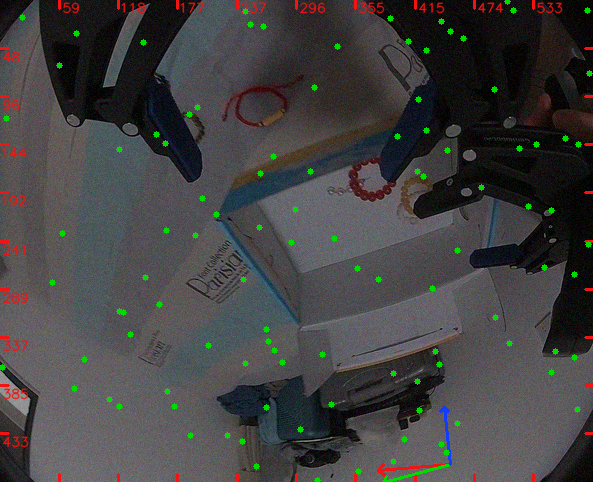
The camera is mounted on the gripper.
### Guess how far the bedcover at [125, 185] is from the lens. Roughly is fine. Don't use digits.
thirty-three centimetres

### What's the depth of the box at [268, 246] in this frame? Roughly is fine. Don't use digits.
thirty-four centimetres

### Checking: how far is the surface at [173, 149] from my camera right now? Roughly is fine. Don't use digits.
eight centimetres

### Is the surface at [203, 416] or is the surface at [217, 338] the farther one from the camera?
the surface at [203, 416]

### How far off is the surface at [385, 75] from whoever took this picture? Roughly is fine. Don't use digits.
twenty-three centimetres

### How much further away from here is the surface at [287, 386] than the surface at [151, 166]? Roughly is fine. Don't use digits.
fifty-seven centimetres

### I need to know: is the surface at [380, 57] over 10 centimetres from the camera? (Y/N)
Y

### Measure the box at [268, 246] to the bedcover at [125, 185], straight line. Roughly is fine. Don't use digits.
twenty-nine centimetres

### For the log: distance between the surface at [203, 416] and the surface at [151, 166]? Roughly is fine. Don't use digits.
one hundred ten centimetres

